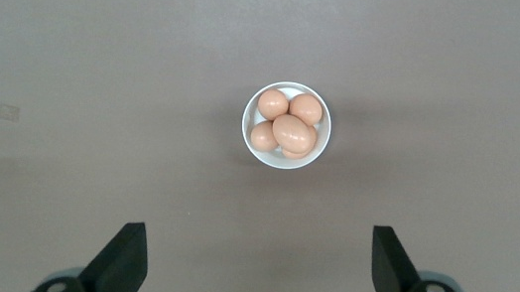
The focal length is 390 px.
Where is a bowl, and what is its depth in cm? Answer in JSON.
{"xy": [251, 117], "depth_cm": 53.8}
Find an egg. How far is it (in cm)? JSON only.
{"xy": [273, 101], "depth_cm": 50.9}
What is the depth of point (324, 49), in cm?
55.1
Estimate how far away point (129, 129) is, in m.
0.567
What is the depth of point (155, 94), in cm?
56.0
